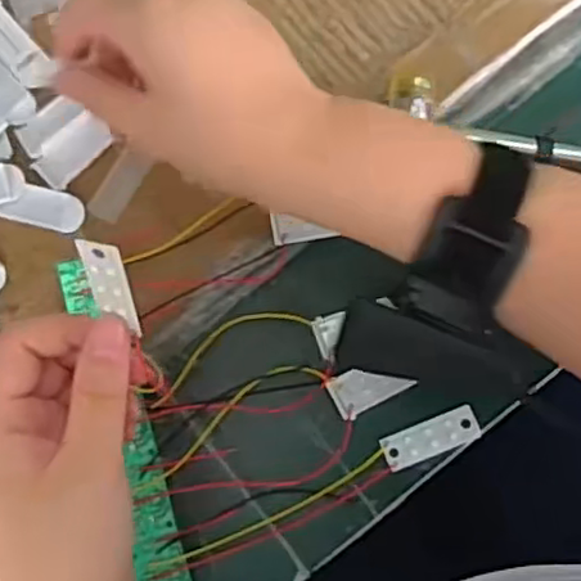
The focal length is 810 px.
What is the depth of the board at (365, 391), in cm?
39.1
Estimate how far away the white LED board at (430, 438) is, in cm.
38.8
